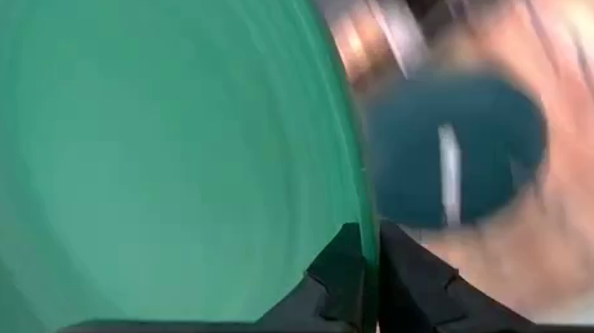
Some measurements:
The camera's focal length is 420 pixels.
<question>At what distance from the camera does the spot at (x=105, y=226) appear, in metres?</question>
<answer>0.178</answer>
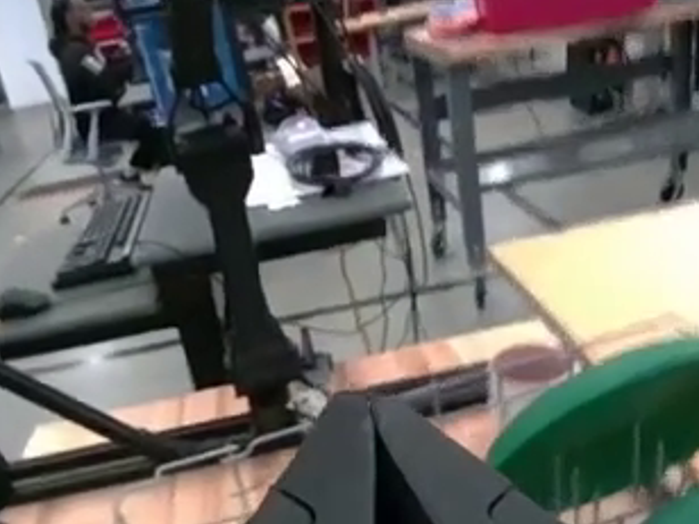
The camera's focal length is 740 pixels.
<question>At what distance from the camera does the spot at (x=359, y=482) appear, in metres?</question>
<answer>0.076</answer>
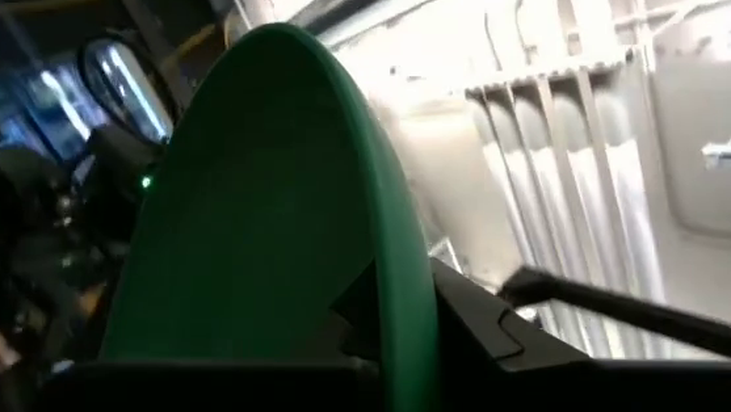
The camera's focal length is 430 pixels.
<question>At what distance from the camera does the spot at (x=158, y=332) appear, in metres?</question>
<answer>0.225</answer>
